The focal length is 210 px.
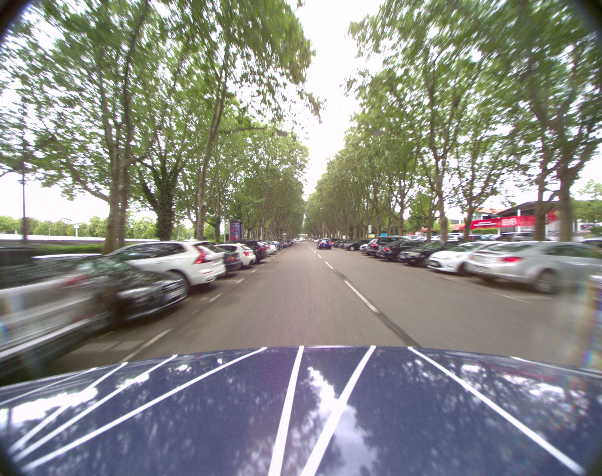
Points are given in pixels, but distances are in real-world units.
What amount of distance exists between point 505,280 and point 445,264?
2.75 metres

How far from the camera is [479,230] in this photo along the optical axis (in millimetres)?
44930

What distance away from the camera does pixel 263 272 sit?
10875mm

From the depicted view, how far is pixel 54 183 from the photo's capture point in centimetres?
1848

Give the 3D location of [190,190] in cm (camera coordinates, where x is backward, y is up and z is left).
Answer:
(-2944, 698, 1551)

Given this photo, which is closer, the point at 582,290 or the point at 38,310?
the point at 38,310

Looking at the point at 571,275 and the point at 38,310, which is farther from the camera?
the point at 571,275

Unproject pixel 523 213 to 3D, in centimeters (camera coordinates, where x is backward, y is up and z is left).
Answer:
(-4134, 523, -4321)

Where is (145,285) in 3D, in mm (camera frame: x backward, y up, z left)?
(-4336, -921, 3219)

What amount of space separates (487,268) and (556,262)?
1.49 m

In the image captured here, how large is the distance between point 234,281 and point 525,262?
9.53 metres

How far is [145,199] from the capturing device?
81.3ft

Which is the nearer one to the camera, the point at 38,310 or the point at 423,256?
the point at 38,310

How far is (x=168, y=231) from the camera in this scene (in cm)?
2243

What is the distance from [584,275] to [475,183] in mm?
26386

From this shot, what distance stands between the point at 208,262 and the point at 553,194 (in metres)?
14.0

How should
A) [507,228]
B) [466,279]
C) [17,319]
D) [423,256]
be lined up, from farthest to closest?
[507,228]
[423,256]
[466,279]
[17,319]

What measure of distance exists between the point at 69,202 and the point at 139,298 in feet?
89.9

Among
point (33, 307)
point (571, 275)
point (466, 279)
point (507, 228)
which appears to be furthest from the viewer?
point (507, 228)

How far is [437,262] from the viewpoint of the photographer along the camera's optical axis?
9114mm

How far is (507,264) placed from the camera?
236 inches

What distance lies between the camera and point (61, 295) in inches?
95.4

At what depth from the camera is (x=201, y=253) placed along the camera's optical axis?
634 cm
